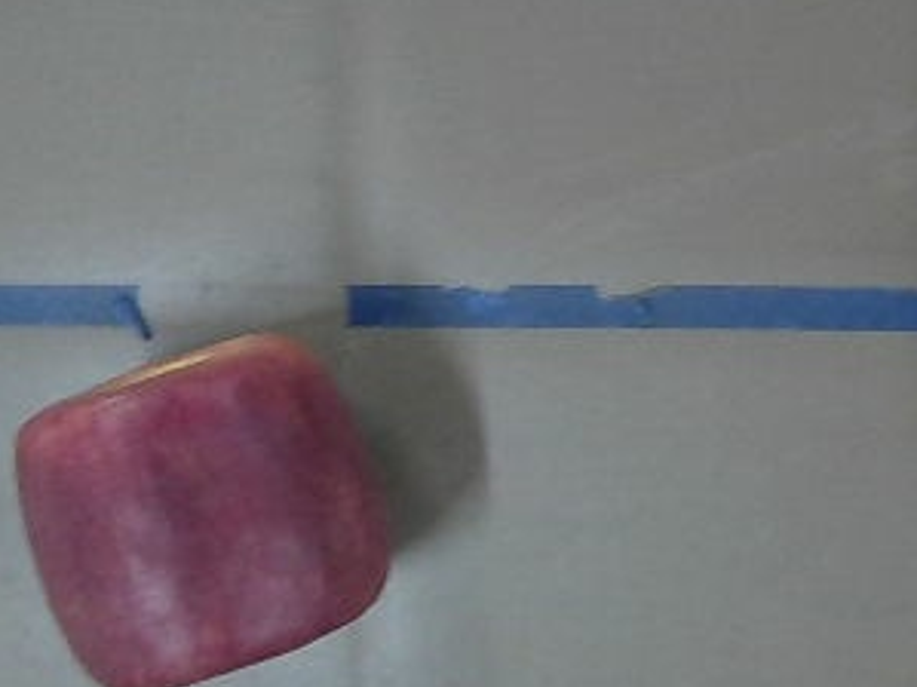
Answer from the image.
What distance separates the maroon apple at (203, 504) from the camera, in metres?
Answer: Roughly 0.28 m.
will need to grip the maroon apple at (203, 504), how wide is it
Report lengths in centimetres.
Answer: Roughly 7 cm.
